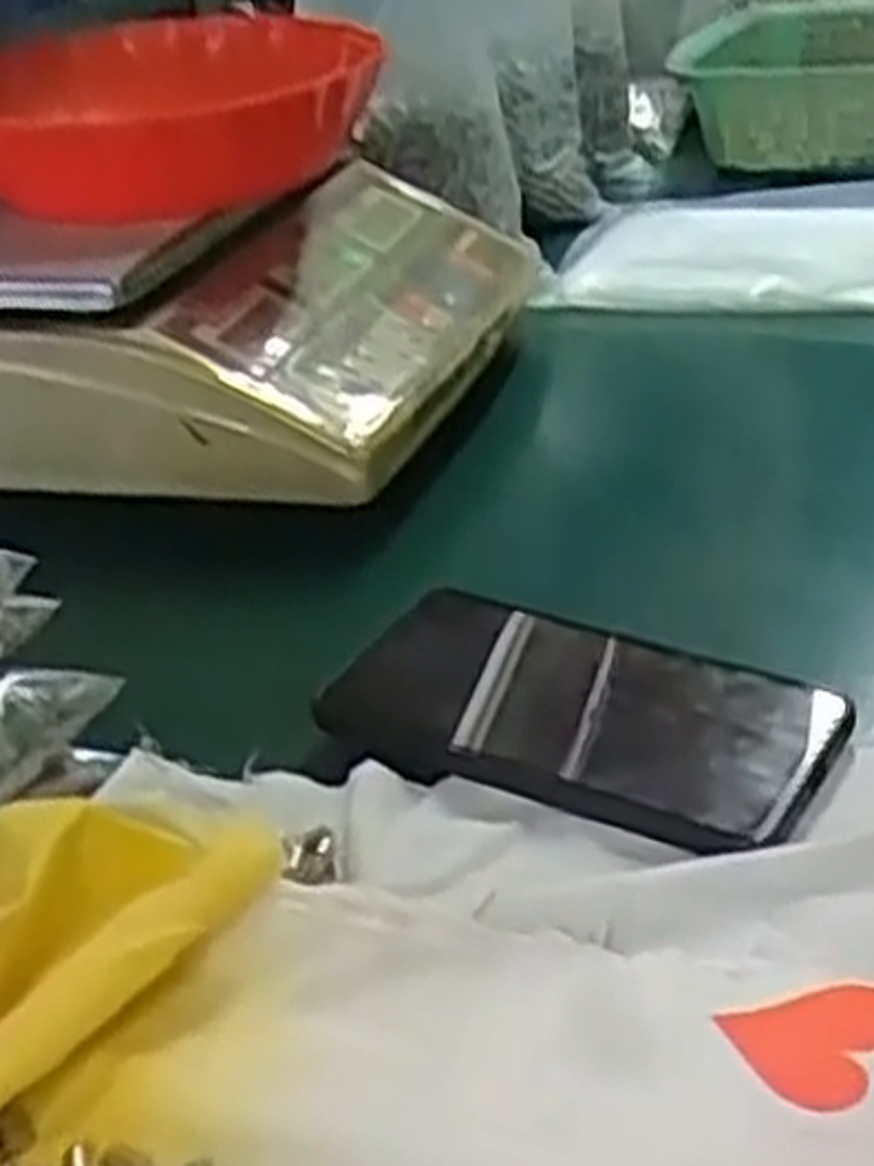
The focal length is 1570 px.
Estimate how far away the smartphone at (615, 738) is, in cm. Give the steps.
Opposite edges: (351, 662), (820, 787)
Real size parallel to the image plane ≈ 15.4 cm
Apparent size = √((820 − 351)² + (787 − 662)²) = 485 px
Distance from the camera = focal length × real size / apparent size = 1570 × 15.4 / 485 = 49.9 cm
